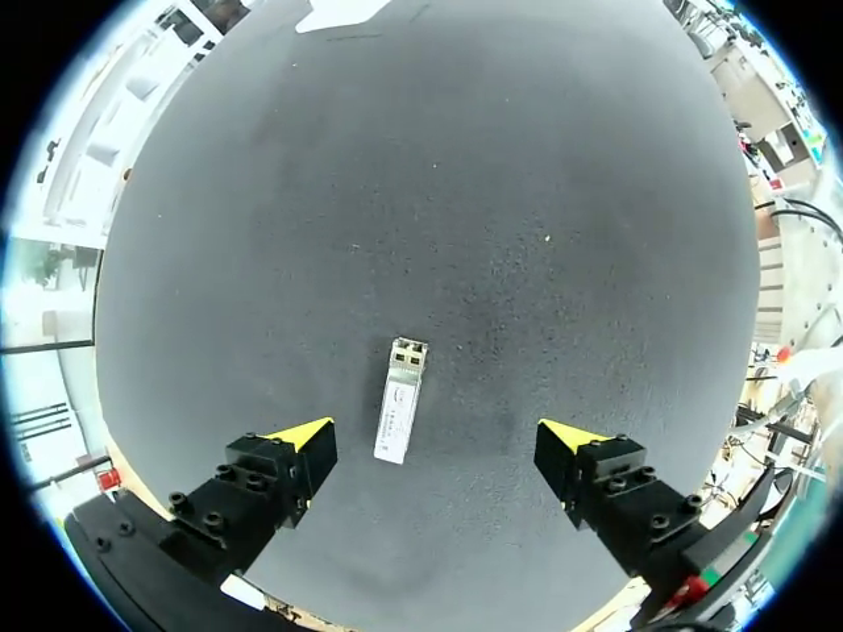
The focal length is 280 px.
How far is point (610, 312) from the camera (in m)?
0.114
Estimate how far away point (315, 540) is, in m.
0.127
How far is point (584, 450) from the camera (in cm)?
7.4
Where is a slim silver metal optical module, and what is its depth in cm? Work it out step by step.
Location: (408, 354)
Edge pixels: (383, 397), (415, 403)
Apparent span = √((415 − 383)² + (403 − 397)²) = 33 px
Physical span ≈ 1.4 cm
Distance = focal length × physical span ÷ apparent span = 280 × 1.4 ÷ 33 = 11.9 cm
